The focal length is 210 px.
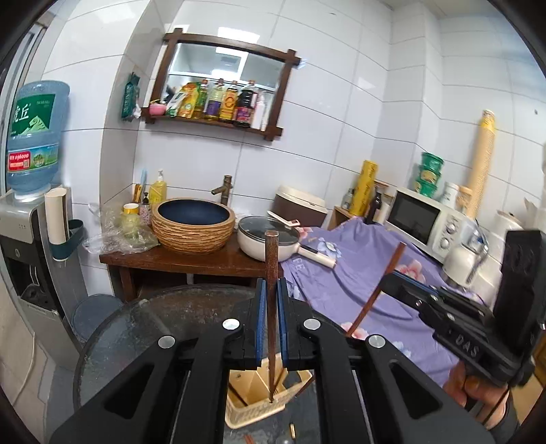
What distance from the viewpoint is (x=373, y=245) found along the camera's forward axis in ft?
3.330

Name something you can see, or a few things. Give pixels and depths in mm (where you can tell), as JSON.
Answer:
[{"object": "brown chopstick", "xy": [271, 273], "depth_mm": 119}, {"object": "round glass desk", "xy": [137, 328]}, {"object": "cream utensil basket", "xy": [259, 406], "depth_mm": 233}]

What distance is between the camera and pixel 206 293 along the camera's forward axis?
648 mm

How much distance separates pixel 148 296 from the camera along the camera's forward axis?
547 mm

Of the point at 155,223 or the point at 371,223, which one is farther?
the point at 371,223

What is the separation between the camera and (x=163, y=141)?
0.942 metres

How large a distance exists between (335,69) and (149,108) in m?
1.116

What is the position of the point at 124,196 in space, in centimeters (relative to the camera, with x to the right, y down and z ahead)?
(-75.5, -16.9, 86.5)

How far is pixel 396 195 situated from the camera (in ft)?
3.331

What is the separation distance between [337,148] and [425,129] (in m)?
0.623

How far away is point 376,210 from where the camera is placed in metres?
1.110

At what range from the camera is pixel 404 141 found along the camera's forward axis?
3.401ft

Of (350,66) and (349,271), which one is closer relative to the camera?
(349,271)

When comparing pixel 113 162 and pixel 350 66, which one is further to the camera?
pixel 350 66

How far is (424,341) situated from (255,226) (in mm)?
882

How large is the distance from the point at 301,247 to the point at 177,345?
0.858 meters

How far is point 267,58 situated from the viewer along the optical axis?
89.8cm

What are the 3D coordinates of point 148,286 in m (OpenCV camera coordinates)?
(-0.594, 0.272, 0.856)
